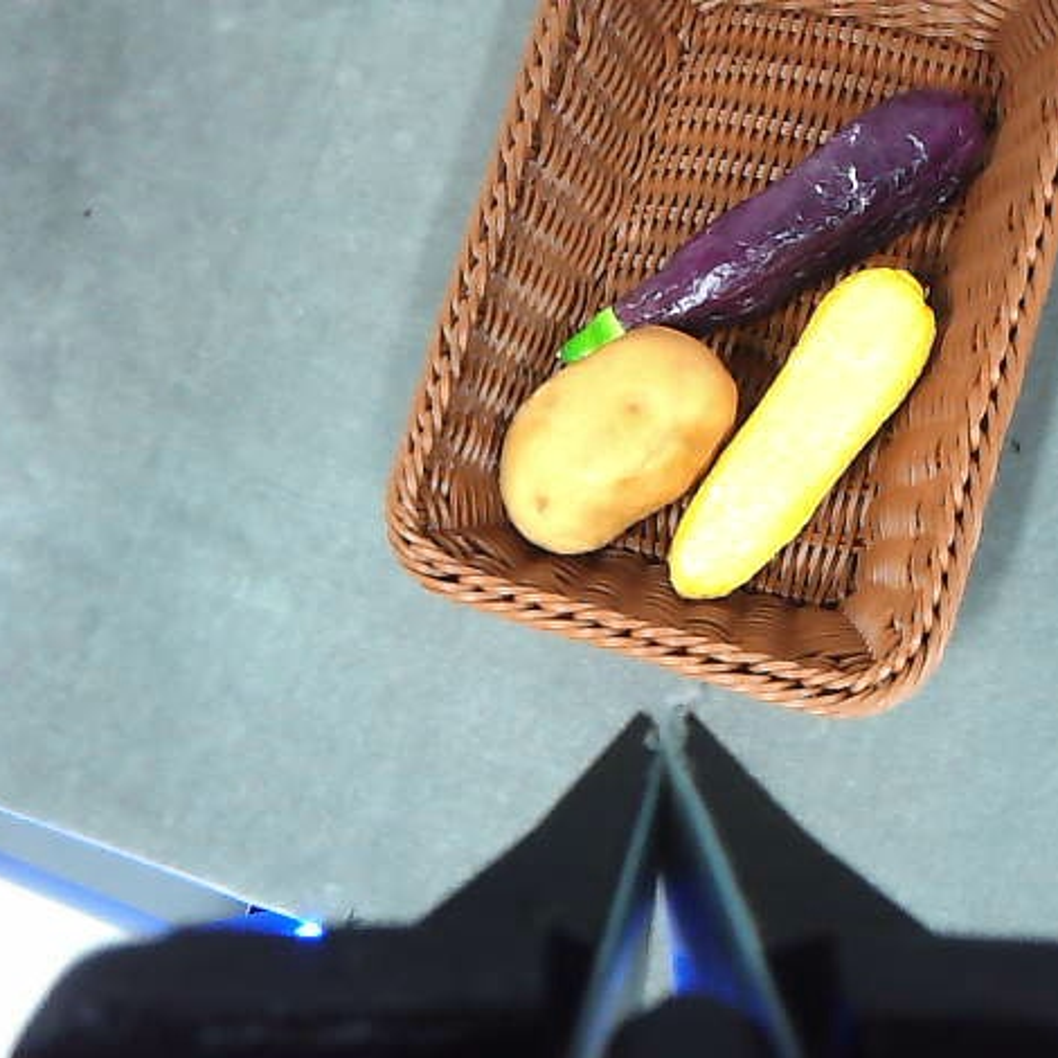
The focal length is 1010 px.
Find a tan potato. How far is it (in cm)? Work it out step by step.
Position in the image: (615, 435)
Endpoints: (505, 507), (725, 366)
Size in the image = sqrt((725 - 505)^2 + (507 - 366)^2) = 261 px
True size ≈ 9.1 cm
Depth = focal length * true size / size in the image = 1010 * 9.1 / 261 = 35.2 cm
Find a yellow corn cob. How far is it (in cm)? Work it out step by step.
Position in the image: (804, 426)
Endpoints: (701, 598), (911, 276)
Size in the image = sqrt((911 - 701)^2 + (598 - 276)^2) = 384 px
True size ≈ 13.3 cm
Depth = focal length * true size / size in the image = 1010 * 13.3 / 384 = 35.0 cm
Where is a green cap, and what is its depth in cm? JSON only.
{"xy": [593, 336], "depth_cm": 37.7}
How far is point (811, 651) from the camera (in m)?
0.339
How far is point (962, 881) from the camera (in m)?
0.372
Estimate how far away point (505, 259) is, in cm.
36.8
